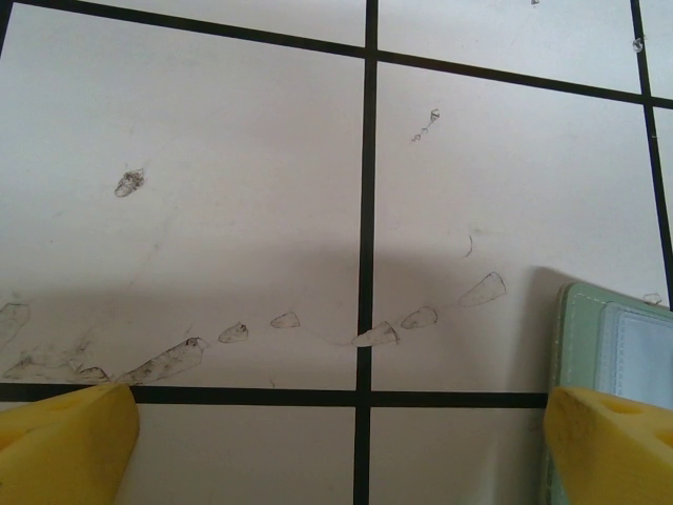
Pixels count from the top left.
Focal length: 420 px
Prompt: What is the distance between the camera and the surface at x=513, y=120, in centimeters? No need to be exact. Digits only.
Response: 13

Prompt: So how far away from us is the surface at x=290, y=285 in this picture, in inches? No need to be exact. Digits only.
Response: 4

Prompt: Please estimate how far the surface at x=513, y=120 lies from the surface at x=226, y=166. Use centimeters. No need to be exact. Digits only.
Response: 9

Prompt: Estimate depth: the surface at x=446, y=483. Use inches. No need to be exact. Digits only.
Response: 4

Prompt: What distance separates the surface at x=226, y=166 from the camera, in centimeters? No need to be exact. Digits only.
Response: 11

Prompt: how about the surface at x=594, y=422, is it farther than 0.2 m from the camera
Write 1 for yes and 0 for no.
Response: 0

